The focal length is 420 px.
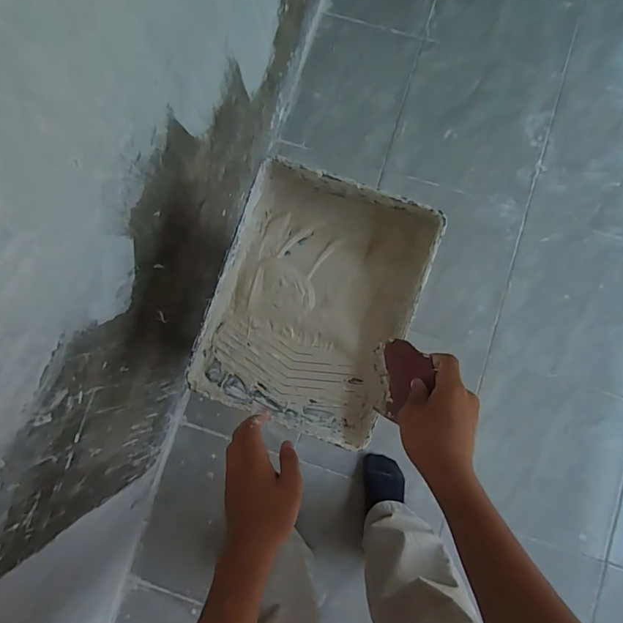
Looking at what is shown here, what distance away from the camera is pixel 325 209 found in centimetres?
65.9

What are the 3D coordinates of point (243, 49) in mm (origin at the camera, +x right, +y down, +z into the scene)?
(-122, -470, 745)

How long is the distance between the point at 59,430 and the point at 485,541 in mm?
544

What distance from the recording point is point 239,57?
0.746 meters

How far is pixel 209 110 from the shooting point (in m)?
0.709

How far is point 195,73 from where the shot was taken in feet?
2.032

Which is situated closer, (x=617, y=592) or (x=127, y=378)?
(x=127, y=378)

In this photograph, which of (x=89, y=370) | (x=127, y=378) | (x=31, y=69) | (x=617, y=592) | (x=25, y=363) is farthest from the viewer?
(x=617, y=592)

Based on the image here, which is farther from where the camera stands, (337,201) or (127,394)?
(127,394)

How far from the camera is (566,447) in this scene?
102.3 centimetres

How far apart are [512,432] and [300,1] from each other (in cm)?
114.3

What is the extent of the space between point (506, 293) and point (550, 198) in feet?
0.902

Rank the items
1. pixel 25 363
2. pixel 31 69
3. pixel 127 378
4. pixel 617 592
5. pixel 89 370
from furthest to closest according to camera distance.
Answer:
pixel 617 592, pixel 127 378, pixel 89 370, pixel 25 363, pixel 31 69

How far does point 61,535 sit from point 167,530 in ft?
1.435

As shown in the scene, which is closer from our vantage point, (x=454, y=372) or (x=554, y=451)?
(x=454, y=372)

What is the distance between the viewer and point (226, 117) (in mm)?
777

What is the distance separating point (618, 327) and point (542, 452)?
0.370 meters

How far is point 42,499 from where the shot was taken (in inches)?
23.37

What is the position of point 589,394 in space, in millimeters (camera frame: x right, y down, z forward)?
(694, 206, 1034)

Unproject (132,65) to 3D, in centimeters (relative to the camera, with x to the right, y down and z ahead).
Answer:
(-20.4, -28.2, 47.7)

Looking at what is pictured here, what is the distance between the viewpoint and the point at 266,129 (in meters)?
1.044

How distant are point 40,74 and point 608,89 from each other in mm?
1315

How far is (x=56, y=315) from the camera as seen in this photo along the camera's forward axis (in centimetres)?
49.0
